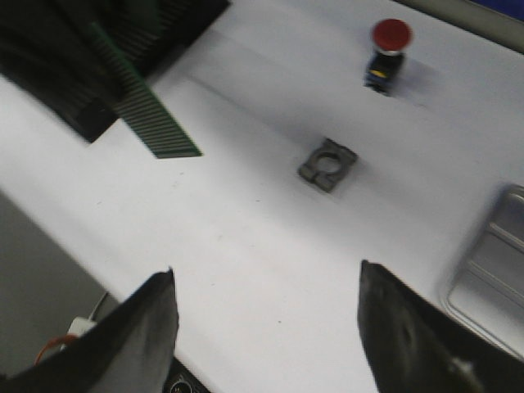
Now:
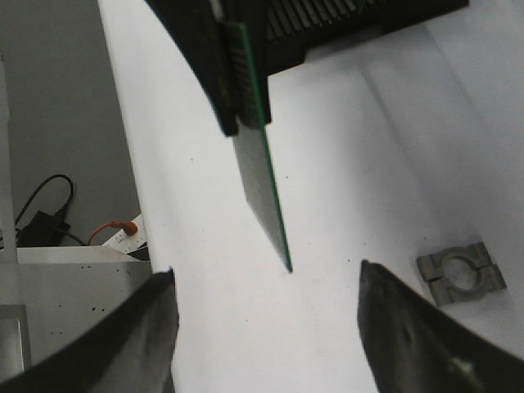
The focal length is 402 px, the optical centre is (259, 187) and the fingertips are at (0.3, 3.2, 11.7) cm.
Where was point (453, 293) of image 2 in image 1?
[331, 177]
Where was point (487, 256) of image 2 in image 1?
[336, 144]
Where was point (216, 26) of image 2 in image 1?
[72, 29]
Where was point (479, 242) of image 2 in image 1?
[326, 139]
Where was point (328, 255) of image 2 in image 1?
[242, 205]
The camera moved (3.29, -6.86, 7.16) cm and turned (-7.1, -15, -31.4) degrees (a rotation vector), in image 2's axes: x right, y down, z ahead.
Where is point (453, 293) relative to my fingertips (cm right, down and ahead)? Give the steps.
Match in image 1: (331, 177)
Lens distortion: small
With the camera's turn undone = (331, 177) rotated by (7.1, 15, 31.4) degrees = (451, 199)
Shift in y = 199 - 293 = -94 px
Pixels from centre = 199 - 187 = 12 px
Depth = (focal length × move down - pixels from centre × move ahead) / shift = (402 × (-6.86) - 12 × 7.16) / (-94) = (-2757.72 - 85.92) / (-94) = -2843.64 / (-94) = 30.3 cm
Right of the camera ≈ 14.5 cm
Down from the camera ≈ 7.9 cm
Offset = (right, down, depth) - fingertips = (14.5, 7.9, 30.3) - (0.3, 3.2, 11.7) = (14.2, 4.7, 18.6) cm
If I closed now, would that point be between the fingertips? no
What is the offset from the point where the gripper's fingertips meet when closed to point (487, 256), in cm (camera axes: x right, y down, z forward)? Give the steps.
Match in image 1: (336, 144)
Lens distortion: small
With the camera's turn undone = (336, 144) rotated by (7.1, 15, 31.4) degrees = (478, 171)
Shift in y = 171 - 256 = -85 px
Pixels from centre = 171 - 187 = -16 px
Depth = (focal length × move down - pixels from centre × move ahead) / shift = (402 × (-6.86) - (-16) × 7.16) / (-85) = (-2757.72 - (-114.56)) / (-85) = -2643.16 / (-85) = 31.1 cm
Right of the camera ≈ 17.4 cm
Down from the camera ≈ 5.3 cm
Offset = (right, down, depth) - fingertips = (17.4, 5.3, 31.1) - (0.3, 3.2, 11.7) = (17.1, 2.1, 19.4) cm
If I closed now, would that point be between the fingertips? no
